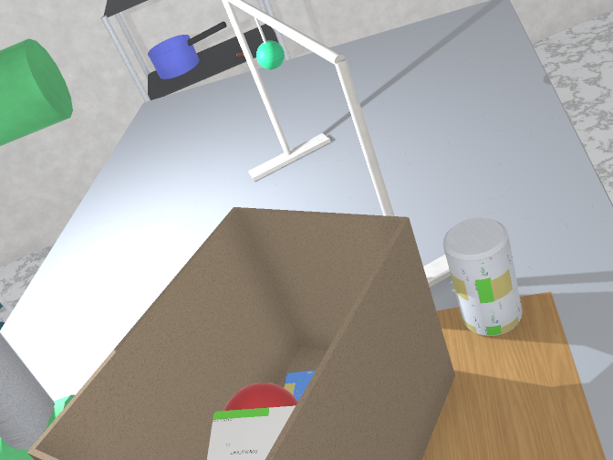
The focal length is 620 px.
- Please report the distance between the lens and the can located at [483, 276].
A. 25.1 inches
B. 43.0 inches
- A
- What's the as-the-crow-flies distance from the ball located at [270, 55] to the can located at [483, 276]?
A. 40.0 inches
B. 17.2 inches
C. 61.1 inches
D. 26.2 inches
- B
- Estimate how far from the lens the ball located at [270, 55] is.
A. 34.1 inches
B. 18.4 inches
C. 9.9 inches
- A
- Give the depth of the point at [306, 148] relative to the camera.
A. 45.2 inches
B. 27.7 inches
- A
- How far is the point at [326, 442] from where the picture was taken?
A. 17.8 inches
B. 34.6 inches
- A
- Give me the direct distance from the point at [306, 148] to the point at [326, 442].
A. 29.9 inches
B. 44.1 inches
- A
